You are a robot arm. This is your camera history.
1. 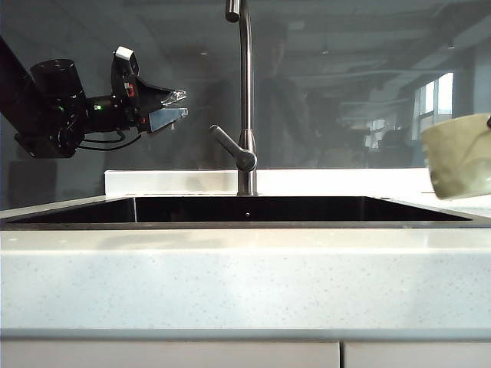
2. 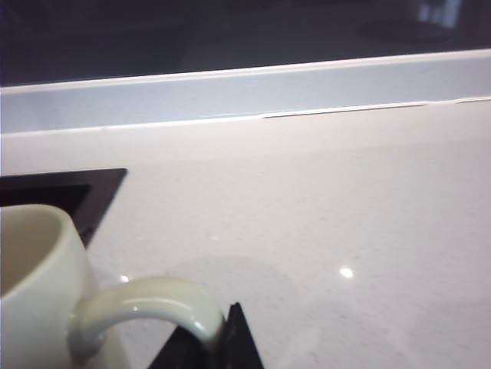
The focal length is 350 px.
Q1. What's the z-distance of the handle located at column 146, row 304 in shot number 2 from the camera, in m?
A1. 0.085

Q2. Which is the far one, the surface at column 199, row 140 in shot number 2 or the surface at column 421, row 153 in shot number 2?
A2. surface at column 199, row 140 in shot number 2

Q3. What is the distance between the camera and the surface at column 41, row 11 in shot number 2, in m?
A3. 0.373

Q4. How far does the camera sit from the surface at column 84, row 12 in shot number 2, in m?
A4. 0.374

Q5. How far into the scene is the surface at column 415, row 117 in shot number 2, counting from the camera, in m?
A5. 0.392

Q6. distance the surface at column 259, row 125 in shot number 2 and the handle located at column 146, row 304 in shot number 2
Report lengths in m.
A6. 0.344

